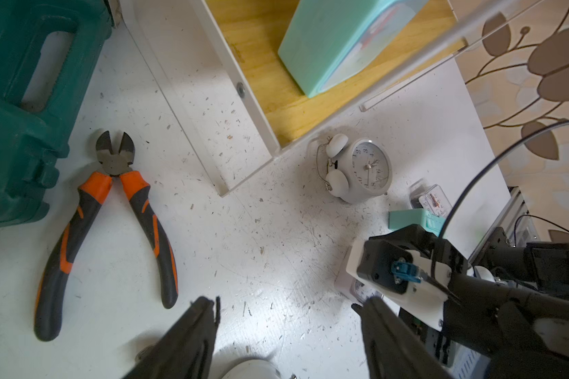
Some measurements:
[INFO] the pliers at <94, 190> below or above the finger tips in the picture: above
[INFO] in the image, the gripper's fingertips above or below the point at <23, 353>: above
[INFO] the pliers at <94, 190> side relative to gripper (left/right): left
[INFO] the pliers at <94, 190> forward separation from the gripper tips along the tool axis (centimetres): 10.1
